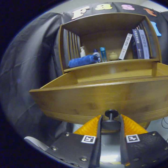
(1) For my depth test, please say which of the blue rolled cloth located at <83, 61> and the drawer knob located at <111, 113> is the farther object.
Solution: The blue rolled cloth.
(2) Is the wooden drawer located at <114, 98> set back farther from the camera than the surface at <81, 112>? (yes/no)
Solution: No.
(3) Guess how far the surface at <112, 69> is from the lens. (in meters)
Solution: 0.408 meters.
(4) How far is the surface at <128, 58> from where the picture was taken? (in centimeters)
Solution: 56.1 centimeters.
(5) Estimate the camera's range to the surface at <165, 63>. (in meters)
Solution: 0.461 meters.
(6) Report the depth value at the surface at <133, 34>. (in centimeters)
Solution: 33.4 centimeters.
